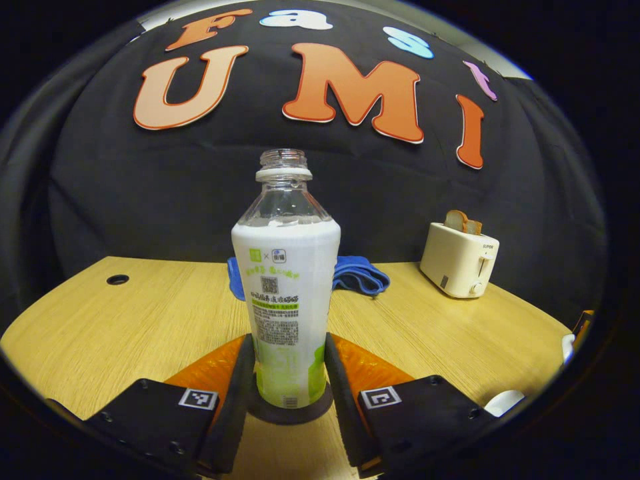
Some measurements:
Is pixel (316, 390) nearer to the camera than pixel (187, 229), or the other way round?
pixel (316, 390)
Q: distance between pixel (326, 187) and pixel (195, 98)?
381 mm
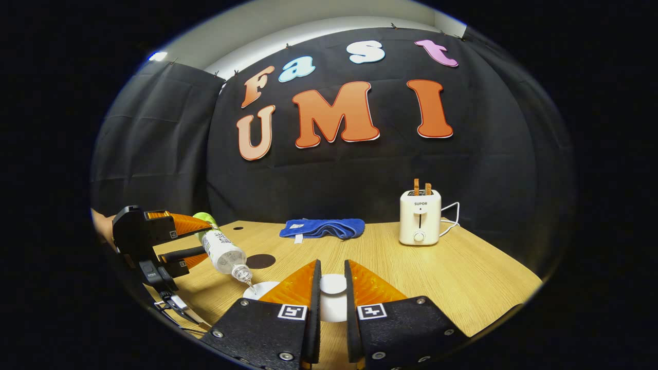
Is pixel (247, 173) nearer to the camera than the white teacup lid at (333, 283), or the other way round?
the white teacup lid at (333, 283)
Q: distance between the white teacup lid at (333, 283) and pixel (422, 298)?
73 mm
